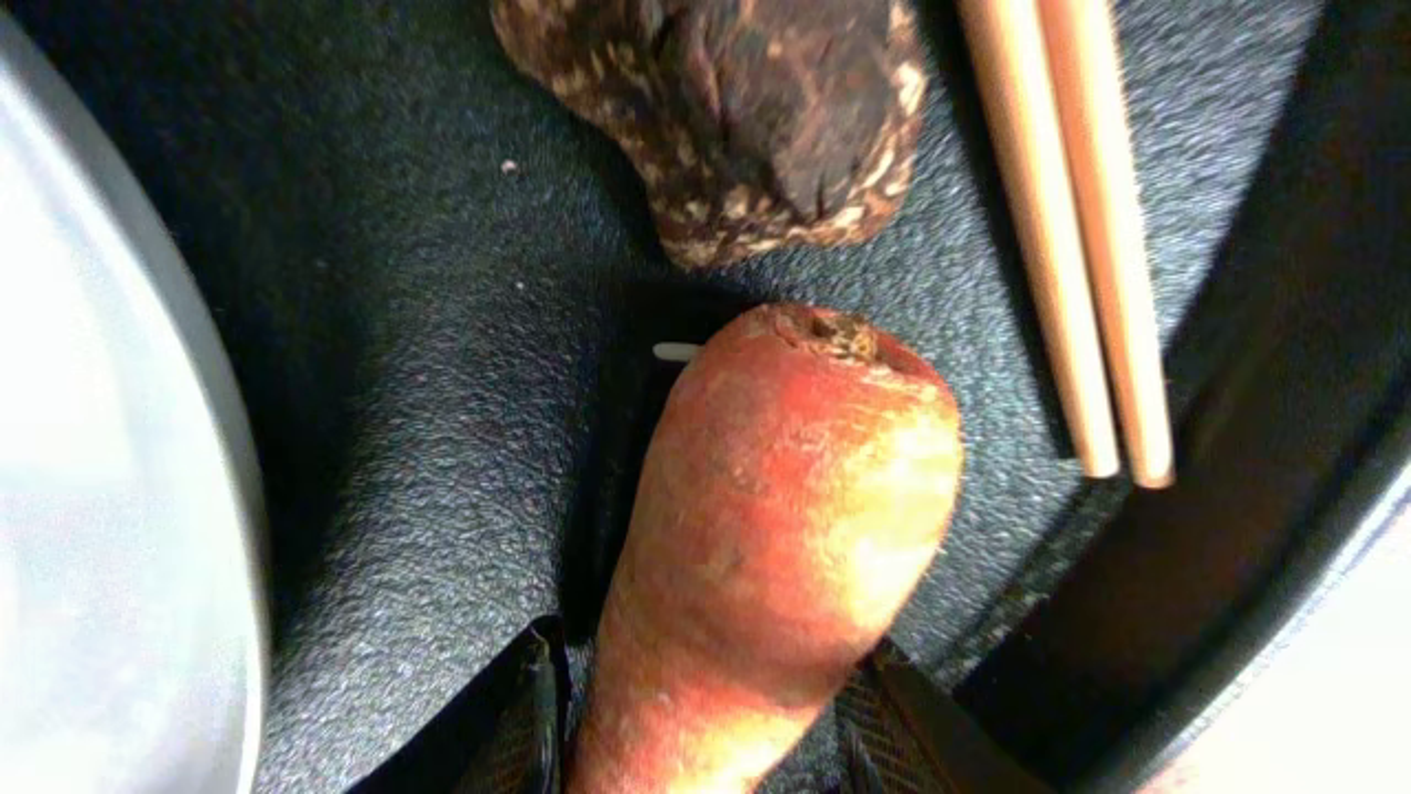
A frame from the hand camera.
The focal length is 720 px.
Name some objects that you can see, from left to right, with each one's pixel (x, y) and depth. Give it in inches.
1. white plate: [133, 642], 3.5 in
2. brown mushroom: [748, 126], 2.4 in
3. wooden chopstick: [1006, 43], 3.0 in
4. wooden chopstick: [1085, 73], 3.0 in

